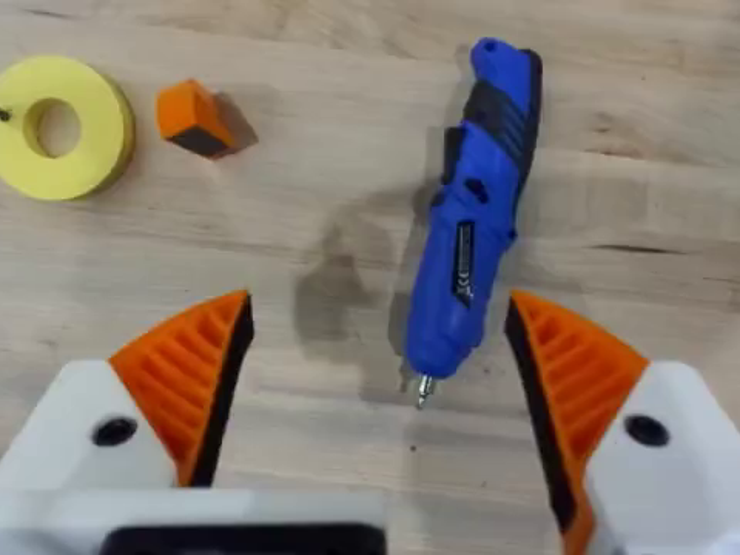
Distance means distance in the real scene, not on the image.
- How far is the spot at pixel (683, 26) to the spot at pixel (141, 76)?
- 35.0 cm
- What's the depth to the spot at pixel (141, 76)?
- 35.8 cm
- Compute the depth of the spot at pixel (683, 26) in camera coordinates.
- 36.1 cm
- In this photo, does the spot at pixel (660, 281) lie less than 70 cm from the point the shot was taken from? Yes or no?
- yes
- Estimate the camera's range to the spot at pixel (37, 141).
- 35.8 cm
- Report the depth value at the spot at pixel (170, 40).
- 35.6 cm
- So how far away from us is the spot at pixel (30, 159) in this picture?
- 34.7 cm
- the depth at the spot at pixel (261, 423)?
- 38.1 cm
